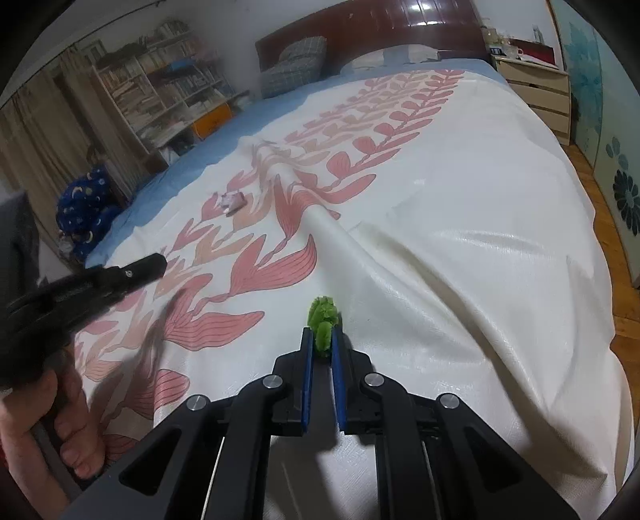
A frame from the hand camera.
(1) Measure how much further back pixel (277, 104) is relative to pixel (306, 321). (Unit: cm) Number only.
Solution: 91.1
(2) From where the camera stands, is the bedspread @ (460, 224) or pixel (151, 292) closer?
Solution: bedspread @ (460, 224)
(3) Is pixel (223, 325) in excess of 30 cm from the lens? Yes or no?
Solution: No
(4) Where along the depth axis is pixel (246, 174), counting from the camera? (Unit: cm) Number only.
Solution: 42.0
